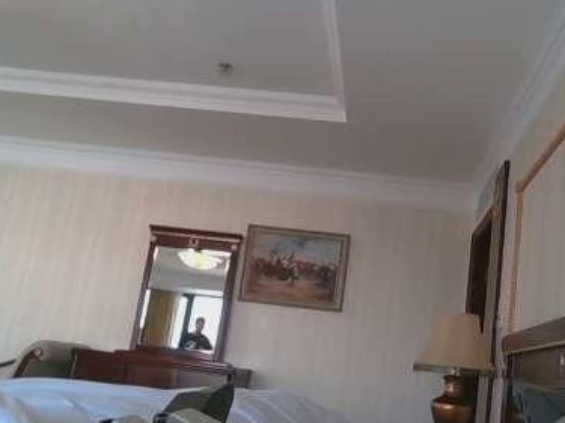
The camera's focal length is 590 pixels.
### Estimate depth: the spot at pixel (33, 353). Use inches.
152.8

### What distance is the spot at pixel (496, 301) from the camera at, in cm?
312.7

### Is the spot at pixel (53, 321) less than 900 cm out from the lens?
Yes

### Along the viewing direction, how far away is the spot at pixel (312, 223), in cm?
460.5

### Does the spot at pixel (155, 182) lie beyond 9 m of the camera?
No

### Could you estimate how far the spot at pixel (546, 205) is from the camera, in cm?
237.7

